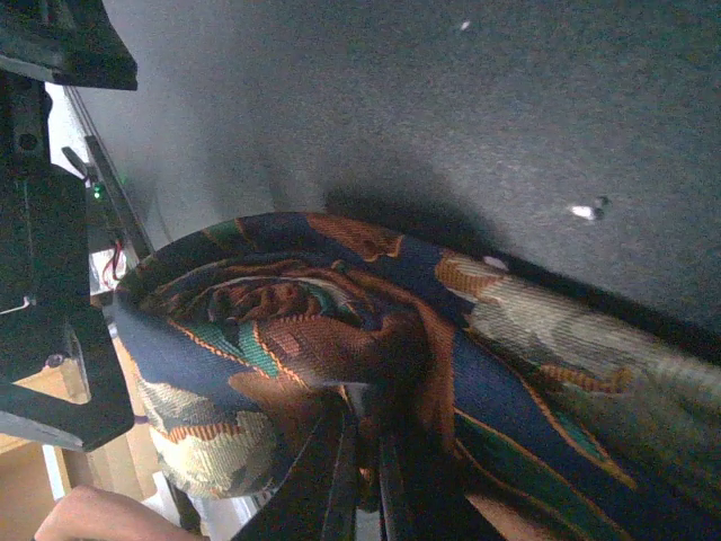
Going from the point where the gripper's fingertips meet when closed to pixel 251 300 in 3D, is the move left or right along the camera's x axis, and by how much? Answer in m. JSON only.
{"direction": "left", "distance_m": 0.023}

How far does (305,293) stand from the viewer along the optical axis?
0.278ft

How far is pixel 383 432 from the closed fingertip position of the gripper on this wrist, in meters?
0.02

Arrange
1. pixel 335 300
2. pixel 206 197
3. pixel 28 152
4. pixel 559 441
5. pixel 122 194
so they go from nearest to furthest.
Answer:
pixel 559 441 < pixel 335 300 < pixel 28 152 < pixel 206 197 < pixel 122 194

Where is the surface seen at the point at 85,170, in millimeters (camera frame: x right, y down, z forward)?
(-269, -101, 434)

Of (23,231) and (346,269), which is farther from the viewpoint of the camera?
(23,231)

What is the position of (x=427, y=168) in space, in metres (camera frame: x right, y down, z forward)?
(0.013, -0.018, 0.077)

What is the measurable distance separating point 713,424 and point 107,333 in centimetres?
16.6

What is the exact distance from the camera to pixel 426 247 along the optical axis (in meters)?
0.08

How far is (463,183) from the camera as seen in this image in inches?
2.82

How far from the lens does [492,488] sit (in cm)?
7.2

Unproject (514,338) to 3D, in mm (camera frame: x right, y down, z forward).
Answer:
(24, 10, 67)

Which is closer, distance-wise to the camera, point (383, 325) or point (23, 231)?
point (383, 325)

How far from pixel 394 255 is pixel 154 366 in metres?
0.05

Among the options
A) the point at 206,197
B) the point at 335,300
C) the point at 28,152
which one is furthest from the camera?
the point at 206,197

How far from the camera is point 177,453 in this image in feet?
0.29

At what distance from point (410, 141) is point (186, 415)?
0.07m

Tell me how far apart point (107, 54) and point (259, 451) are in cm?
8.4

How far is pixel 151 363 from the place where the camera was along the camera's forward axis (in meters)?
0.09

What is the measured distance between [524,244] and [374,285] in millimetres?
30

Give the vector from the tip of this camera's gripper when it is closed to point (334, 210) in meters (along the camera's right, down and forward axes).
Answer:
(-0.008, -0.048, 0.012)

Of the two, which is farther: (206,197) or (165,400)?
(206,197)

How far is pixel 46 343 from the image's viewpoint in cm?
15.8

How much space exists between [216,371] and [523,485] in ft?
0.18

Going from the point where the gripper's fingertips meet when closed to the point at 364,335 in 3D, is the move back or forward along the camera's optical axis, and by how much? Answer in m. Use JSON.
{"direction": "back", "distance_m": 0.019}

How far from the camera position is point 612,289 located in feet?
0.18

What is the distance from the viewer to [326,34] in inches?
3.53
